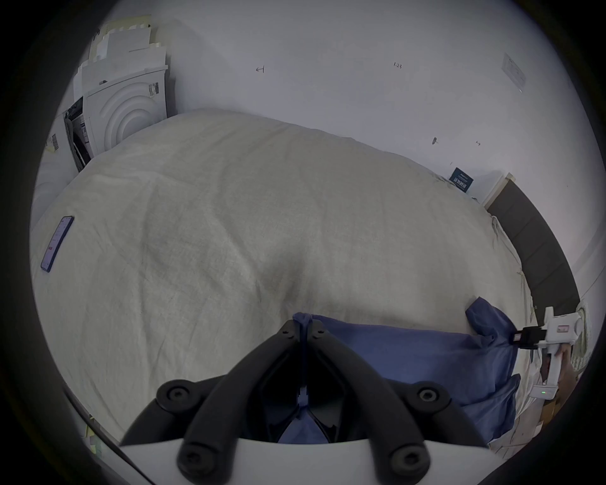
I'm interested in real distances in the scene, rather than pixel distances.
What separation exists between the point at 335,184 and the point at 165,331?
43.9 centimetres

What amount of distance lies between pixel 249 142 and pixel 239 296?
48.5 centimetres

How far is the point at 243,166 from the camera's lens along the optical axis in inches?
15.31

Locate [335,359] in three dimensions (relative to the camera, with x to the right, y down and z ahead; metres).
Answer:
(0.014, 0.051, 0.067)

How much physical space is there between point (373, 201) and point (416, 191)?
0.257m

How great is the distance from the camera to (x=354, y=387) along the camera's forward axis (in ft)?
0.160

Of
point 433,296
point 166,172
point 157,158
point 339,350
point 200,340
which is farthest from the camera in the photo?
point 157,158

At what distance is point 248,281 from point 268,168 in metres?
0.289

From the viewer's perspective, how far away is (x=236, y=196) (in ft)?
1.051

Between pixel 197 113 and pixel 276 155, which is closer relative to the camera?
pixel 276 155

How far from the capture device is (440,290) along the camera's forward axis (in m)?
0.285

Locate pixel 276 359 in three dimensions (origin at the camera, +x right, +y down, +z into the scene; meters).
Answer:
(-0.012, 0.052, 0.069)

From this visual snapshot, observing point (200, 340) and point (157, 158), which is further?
point (157, 158)

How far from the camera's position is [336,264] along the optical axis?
27.4cm

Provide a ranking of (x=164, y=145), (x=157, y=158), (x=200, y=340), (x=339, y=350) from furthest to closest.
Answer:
(x=164, y=145), (x=157, y=158), (x=200, y=340), (x=339, y=350)

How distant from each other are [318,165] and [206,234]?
0.353 meters

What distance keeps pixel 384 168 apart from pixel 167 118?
41.89 inches

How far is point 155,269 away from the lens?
0.663 feet

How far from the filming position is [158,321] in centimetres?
16.4

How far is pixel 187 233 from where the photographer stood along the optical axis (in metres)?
0.250

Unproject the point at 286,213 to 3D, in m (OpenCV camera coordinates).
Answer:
(-0.030, -0.053, 0.318)

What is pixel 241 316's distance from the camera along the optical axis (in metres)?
0.200

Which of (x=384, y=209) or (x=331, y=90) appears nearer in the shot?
(x=384, y=209)
